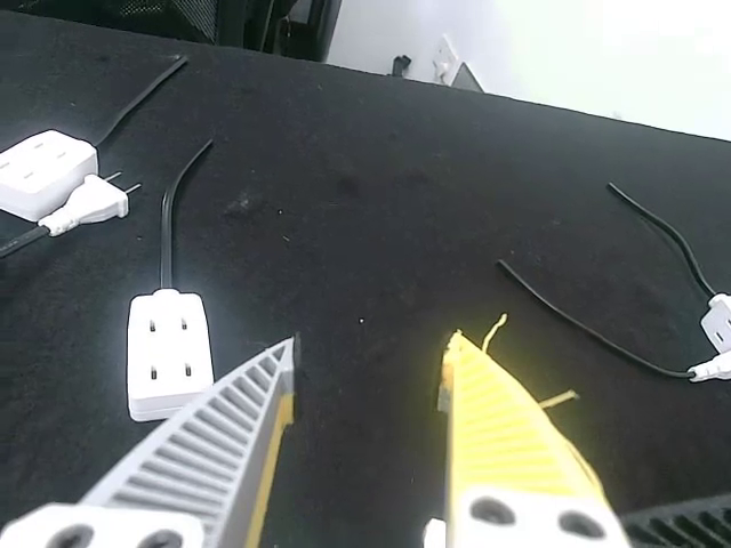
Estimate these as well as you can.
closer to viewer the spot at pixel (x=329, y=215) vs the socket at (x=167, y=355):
the socket at (x=167, y=355)
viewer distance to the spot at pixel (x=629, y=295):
334 millimeters
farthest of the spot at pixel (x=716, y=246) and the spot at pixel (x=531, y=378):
the spot at pixel (x=716, y=246)
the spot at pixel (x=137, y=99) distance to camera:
334 millimeters
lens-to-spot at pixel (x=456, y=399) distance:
102 millimeters
